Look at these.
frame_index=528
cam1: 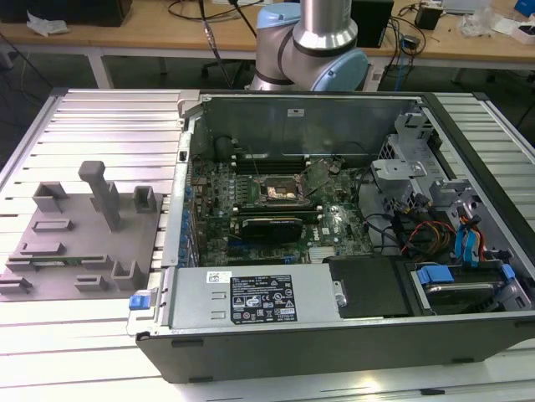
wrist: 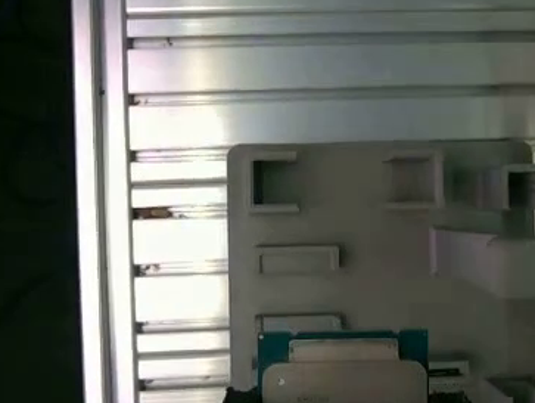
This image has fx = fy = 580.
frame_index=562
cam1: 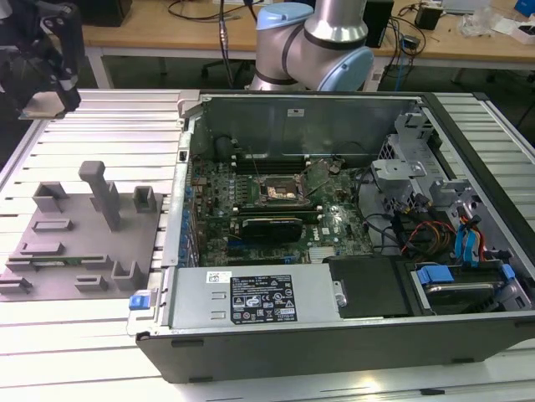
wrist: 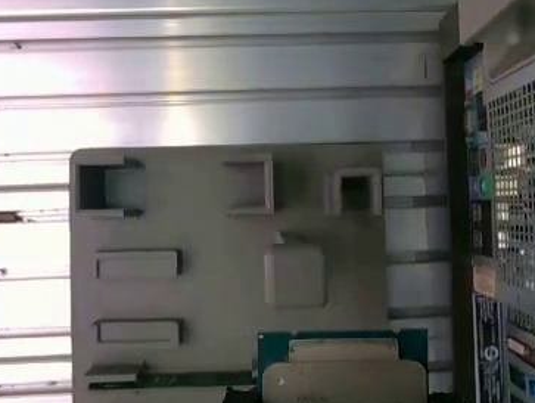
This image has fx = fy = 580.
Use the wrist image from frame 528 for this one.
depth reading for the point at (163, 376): 41.4 cm
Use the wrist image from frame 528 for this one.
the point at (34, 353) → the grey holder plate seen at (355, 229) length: 103.7 cm
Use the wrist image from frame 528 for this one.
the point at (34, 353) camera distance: 124.0 cm
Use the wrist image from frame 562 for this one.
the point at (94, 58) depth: 41.5 cm
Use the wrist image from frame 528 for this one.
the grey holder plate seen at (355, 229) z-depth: 40.5 cm
